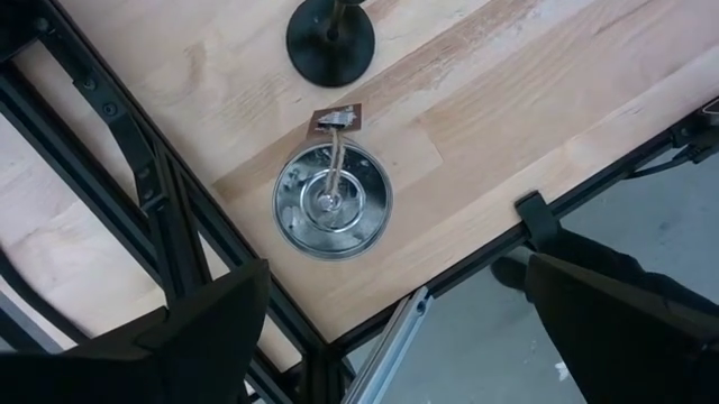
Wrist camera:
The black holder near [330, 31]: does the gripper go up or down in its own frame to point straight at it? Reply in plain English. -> For pointing at the black holder near [330, 31], the required vertical shift in the gripper's own frame is up.
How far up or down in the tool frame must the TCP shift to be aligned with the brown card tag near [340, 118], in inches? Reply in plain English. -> The up/down move of the end effector in its own frame that lines it up with the brown card tag near [340, 118] is 1.1 in up.
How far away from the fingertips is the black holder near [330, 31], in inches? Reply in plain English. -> The black holder near [330, 31] lies roughly 8.8 in from the fingertips.
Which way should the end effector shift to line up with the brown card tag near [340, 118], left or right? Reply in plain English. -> The side of the gripper that the brown card tag near [340, 118] is on is the left.
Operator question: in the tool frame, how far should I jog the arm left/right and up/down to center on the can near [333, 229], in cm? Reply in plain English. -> The sideways and vertical offset from the gripper's axis to the can near [333, 229] is 2.9 cm to the left and 3.7 cm down.
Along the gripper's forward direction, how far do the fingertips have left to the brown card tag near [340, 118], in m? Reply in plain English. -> Along where the gripper points, the separation between its tips and the brown card tag near [340, 118] is 0.145 m.
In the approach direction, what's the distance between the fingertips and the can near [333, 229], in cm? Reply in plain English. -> The can near [333, 229] lies ahead of the gripper tips, along the gripper axis, by 11.4 cm.
